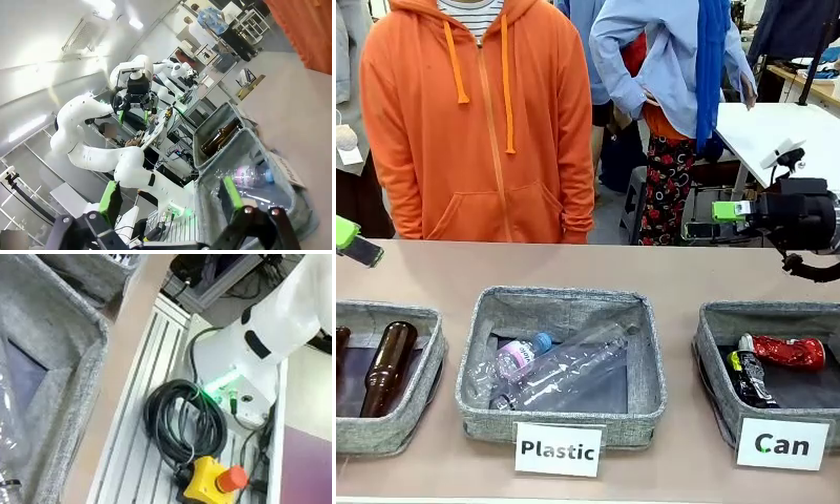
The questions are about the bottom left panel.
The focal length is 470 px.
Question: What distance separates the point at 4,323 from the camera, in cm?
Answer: 52.2

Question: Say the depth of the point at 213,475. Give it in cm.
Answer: 73.8

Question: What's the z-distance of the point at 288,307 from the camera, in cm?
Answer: 77.2

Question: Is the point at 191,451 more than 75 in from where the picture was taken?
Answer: No

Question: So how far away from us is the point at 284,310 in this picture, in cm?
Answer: 77.6

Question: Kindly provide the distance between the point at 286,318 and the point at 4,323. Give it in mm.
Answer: 468

